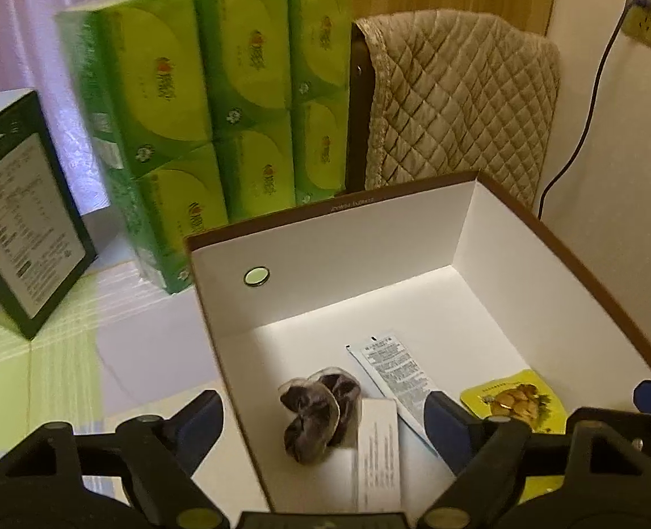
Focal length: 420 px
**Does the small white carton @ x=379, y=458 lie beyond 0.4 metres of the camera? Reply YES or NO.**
NO.

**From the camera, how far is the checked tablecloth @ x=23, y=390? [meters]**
0.300

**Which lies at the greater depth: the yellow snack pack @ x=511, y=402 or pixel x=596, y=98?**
pixel x=596, y=98

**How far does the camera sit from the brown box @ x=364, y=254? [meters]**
0.350

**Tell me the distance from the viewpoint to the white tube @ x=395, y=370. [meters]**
0.325

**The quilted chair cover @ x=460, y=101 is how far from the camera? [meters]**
0.539

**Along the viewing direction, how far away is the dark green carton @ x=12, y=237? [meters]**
0.292

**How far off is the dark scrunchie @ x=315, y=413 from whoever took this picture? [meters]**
0.264

